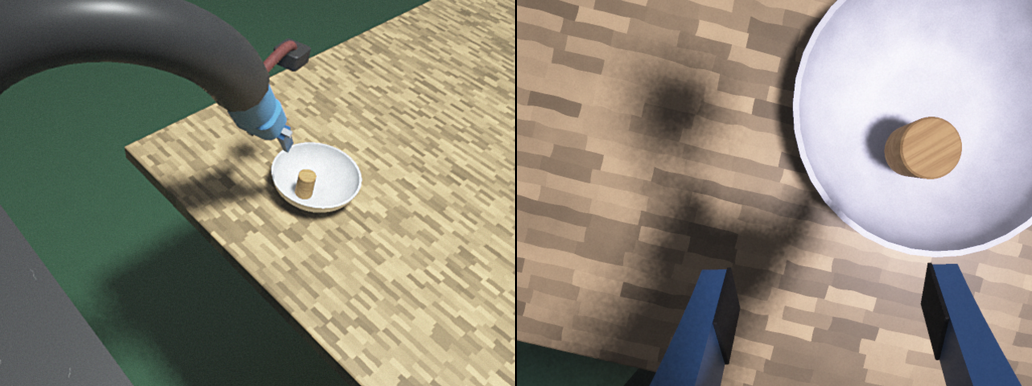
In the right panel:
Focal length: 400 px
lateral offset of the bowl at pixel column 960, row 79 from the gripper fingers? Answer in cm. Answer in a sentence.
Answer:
The off-center distance of the bowl at pixel column 960, row 79 from the gripper centerline is 8.0 cm to the right.
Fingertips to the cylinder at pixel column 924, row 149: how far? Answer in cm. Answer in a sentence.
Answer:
The distance separating the cylinder at pixel column 924, row 149 from the fingertips is 10.2 cm.
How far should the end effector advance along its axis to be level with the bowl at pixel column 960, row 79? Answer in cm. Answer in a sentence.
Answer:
The approach depth from the fingertips to the bowl at pixel column 960, row 79 is about 15.1 cm.
